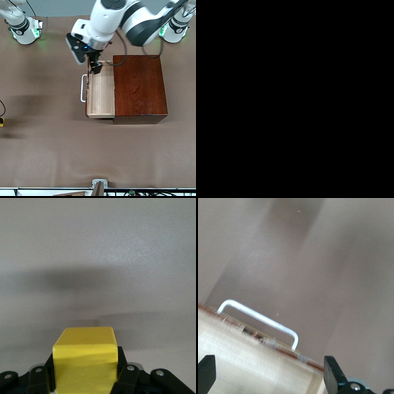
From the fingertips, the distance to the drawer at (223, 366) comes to 23.3 cm.
